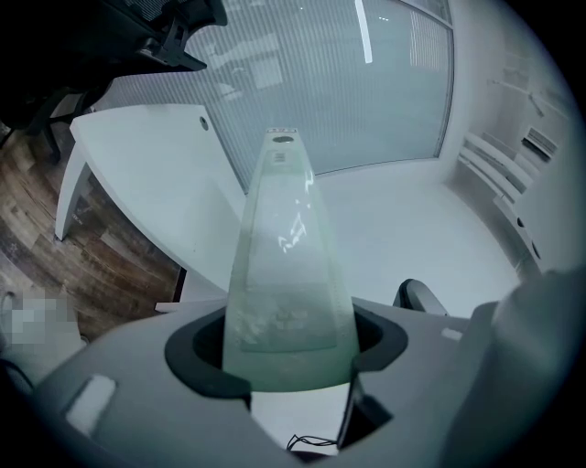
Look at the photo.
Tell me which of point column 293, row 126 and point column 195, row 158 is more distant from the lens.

Point column 293, row 126

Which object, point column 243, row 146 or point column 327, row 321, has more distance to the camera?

Point column 243, row 146

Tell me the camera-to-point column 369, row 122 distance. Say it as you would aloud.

Twenty-three inches

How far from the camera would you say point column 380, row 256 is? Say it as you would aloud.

Twenty-six inches

